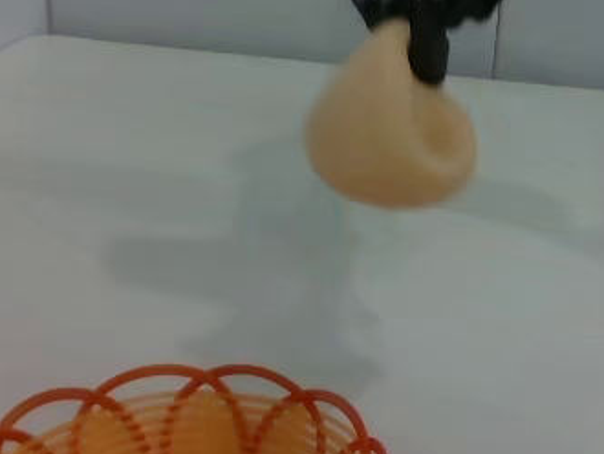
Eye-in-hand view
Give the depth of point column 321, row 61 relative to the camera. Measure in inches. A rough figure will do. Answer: 35in.
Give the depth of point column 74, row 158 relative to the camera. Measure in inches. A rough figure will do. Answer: 27in.
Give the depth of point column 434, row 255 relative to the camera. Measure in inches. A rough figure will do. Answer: 23in.
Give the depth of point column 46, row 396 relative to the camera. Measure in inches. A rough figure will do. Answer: 14in.
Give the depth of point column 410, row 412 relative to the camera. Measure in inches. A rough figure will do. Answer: 18in.
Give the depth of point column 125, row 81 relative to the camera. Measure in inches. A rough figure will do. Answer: 32in.
